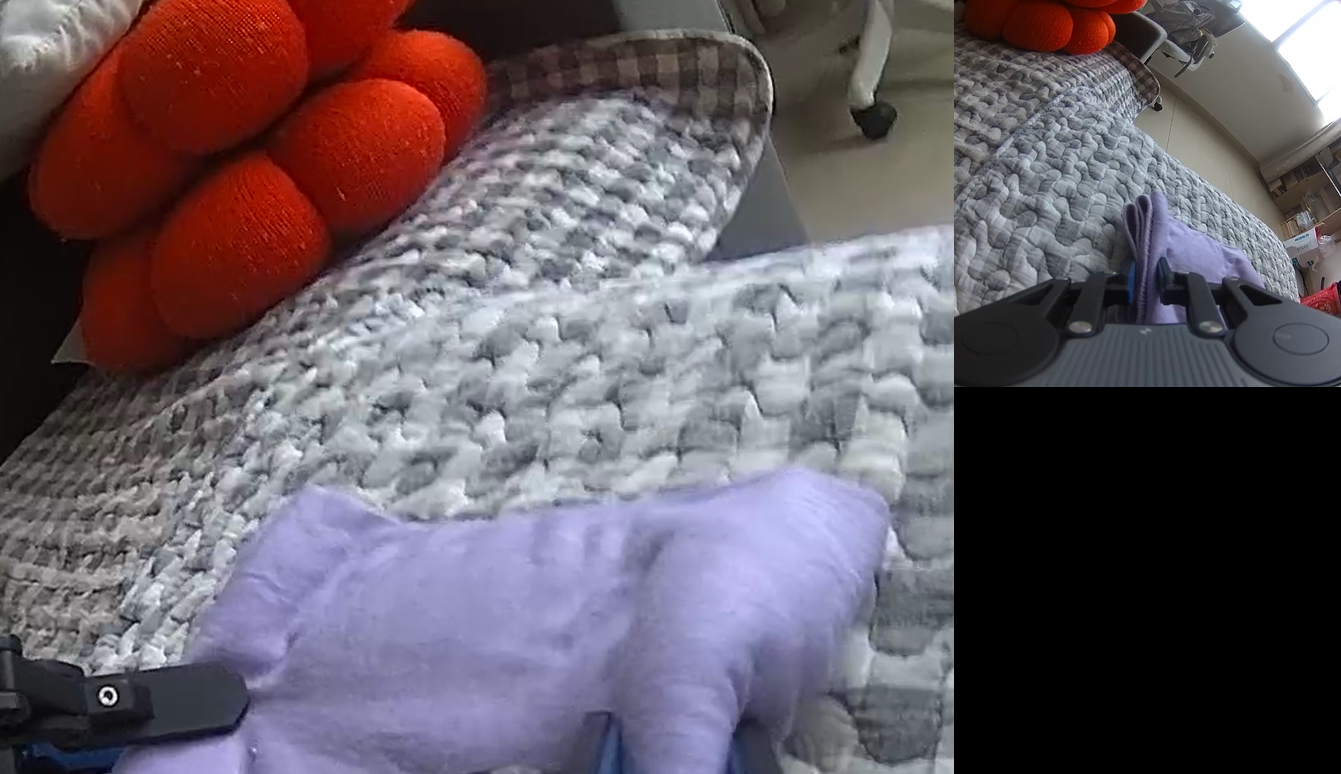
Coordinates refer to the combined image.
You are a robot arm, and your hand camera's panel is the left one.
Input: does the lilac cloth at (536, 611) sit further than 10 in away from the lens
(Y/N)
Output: N.
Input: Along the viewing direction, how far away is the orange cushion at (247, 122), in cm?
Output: 59.2 cm.
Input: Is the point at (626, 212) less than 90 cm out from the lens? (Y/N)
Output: Y.
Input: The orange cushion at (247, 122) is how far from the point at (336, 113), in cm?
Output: 6.1 cm.
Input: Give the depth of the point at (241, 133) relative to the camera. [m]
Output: 0.597 m.
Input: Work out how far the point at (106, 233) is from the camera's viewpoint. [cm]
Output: 63.9 cm.
